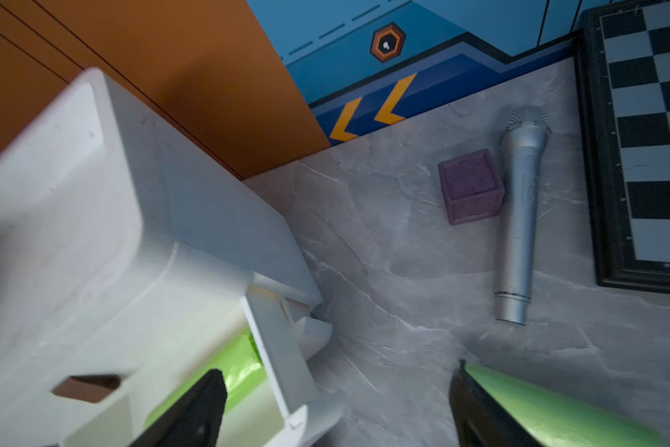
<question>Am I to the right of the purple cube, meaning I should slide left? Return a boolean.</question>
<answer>false</answer>
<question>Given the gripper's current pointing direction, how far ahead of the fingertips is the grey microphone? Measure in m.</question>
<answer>0.195</answer>
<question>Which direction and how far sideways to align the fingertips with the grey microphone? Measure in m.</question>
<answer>right: 0.192</answer>
